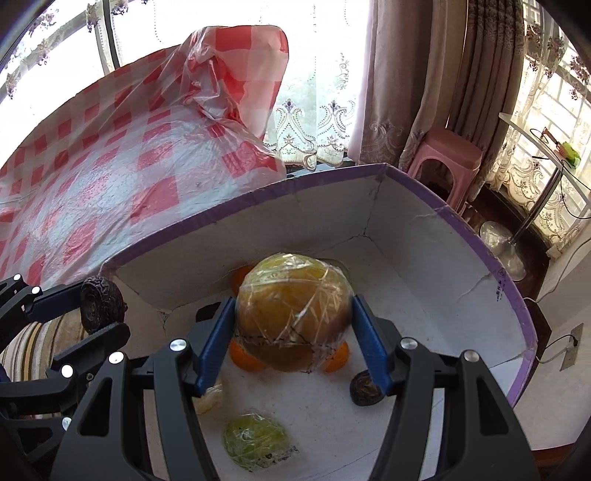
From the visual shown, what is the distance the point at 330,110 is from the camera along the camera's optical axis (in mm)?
894

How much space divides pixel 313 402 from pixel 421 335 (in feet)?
0.449

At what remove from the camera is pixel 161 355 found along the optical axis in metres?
0.064

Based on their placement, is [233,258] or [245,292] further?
[233,258]

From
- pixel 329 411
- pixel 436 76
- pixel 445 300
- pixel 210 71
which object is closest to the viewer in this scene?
pixel 329 411

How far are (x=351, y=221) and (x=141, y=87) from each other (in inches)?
24.11

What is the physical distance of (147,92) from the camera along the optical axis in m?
0.397

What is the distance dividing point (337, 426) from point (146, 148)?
1.412ft

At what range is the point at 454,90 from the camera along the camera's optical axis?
782 mm

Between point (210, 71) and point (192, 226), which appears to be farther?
point (210, 71)

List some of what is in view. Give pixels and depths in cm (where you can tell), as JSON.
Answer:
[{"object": "green wrapped fruit", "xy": [255, 442]}, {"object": "pink stool", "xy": [447, 155], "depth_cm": 72.2}, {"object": "glass side table", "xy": [546, 147]}]

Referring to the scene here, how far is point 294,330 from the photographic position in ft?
0.290

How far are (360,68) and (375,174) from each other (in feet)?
2.823

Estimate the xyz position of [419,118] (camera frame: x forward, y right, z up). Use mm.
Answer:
(709, 498, 501)

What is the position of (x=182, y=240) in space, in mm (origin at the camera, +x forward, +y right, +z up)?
(178, -96, 3)

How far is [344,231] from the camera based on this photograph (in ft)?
0.908

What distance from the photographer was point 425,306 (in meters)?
0.227

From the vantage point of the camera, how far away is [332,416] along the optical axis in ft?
0.553
